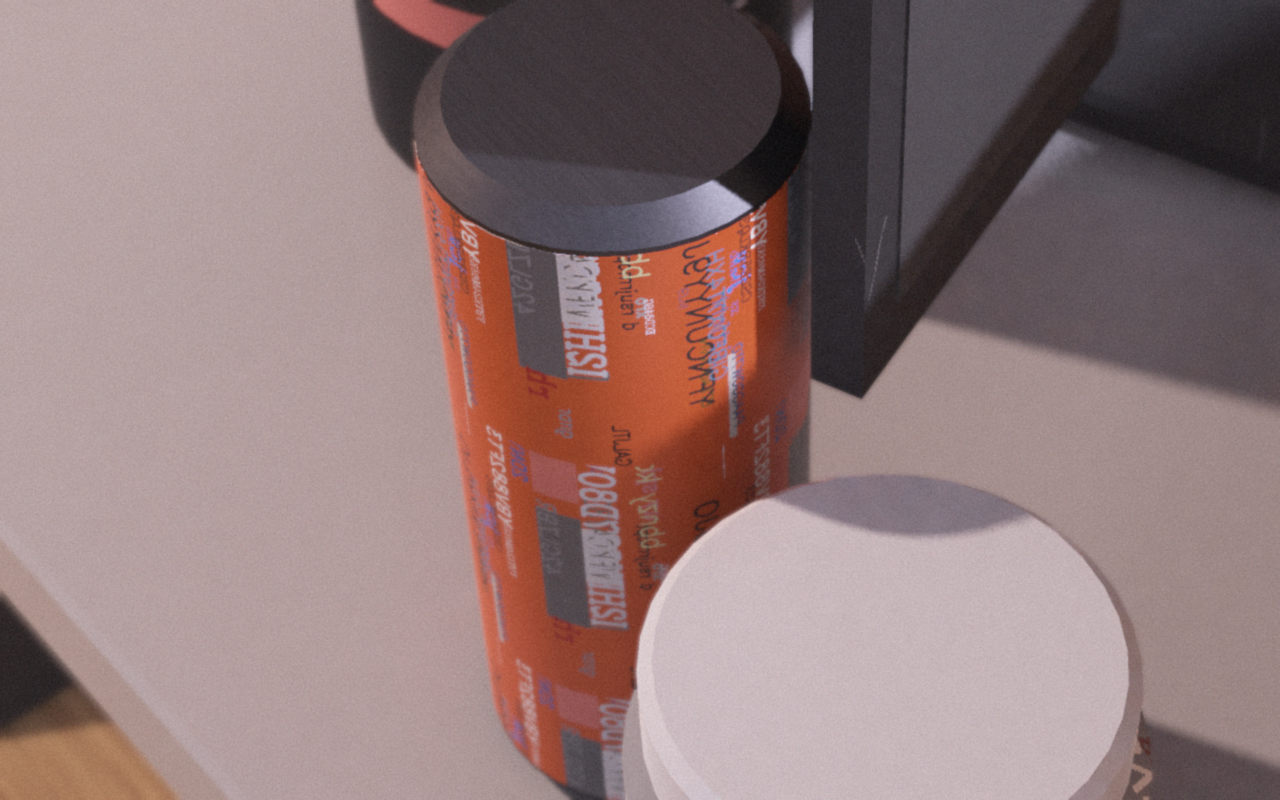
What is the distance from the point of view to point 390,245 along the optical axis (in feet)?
1.742

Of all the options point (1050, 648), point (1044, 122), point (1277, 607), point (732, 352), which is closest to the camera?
point (1050, 648)

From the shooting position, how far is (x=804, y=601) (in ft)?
1.136

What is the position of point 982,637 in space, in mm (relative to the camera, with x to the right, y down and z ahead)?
(43, 30, 341)

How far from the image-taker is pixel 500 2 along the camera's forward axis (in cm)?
49.4

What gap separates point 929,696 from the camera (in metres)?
0.336

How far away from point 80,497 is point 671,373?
0.552ft

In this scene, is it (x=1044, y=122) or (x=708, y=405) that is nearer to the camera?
(x=708, y=405)

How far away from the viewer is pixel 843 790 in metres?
0.327

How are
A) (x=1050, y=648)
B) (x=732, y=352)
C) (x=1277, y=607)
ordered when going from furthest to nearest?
1. (x=1277, y=607)
2. (x=732, y=352)
3. (x=1050, y=648)

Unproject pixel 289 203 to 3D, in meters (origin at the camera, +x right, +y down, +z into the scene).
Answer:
(-0.070, -0.039, 0.540)

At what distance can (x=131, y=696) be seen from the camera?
0.469m

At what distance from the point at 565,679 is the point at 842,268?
0.094 m

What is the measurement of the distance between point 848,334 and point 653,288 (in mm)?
30

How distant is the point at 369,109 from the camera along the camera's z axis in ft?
1.829

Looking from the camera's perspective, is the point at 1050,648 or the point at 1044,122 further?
the point at 1044,122

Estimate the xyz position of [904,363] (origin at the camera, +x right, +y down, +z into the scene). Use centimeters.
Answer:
(4.9, -0.7, 50.4)

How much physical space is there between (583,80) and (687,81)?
0.014 m

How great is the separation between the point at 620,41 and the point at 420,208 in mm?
178

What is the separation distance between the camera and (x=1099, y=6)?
0.398 metres

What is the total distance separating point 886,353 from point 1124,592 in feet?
0.372

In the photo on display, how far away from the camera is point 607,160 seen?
1.144 ft
